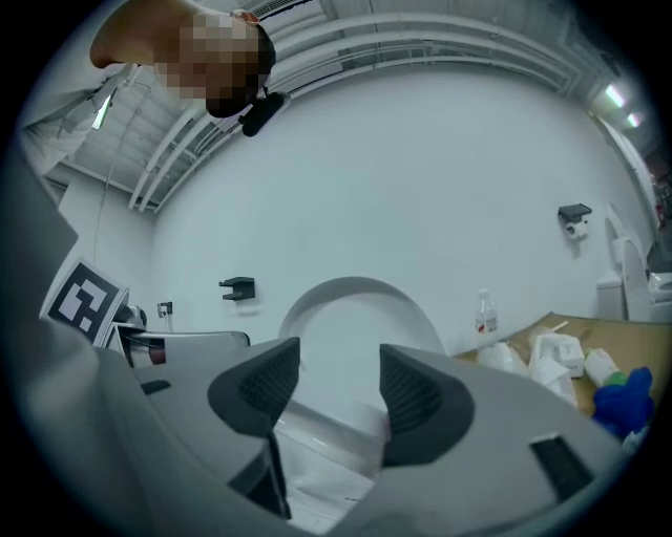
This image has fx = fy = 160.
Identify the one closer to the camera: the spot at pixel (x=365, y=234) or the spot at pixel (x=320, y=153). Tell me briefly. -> The spot at pixel (x=365, y=234) is the nearer one.
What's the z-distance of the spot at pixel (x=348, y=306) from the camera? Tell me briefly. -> Estimated at 0.314 m.
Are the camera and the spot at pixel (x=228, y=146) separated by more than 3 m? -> no
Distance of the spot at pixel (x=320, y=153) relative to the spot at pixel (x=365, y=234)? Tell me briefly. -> Roughly 0.532 m.
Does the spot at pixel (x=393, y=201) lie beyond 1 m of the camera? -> no
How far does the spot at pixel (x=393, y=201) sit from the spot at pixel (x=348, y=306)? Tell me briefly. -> My estimate is 0.472 m.
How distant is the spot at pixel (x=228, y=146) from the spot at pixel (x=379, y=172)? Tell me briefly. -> Just about 1.502 m.
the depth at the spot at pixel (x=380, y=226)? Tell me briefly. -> It's 0.580 m away.
